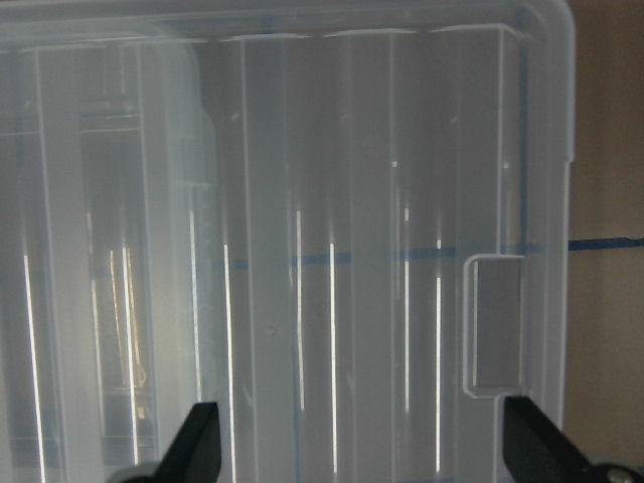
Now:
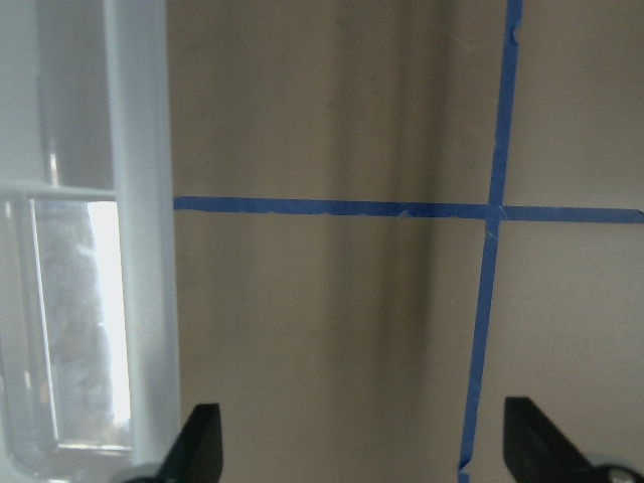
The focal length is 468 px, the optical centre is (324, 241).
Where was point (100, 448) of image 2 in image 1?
hidden
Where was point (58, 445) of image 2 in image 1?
hidden
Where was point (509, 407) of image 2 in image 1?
on the gripper
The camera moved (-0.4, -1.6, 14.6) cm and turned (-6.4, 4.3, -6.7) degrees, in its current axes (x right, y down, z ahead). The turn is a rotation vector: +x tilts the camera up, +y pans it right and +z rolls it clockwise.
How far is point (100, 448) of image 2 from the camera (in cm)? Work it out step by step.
In image 1: hidden, so can't triangulate
Depth ≈ 34.3 cm
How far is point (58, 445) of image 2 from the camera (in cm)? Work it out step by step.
In image 1: hidden, so can't triangulate
Depth ≈ 34.1 cm
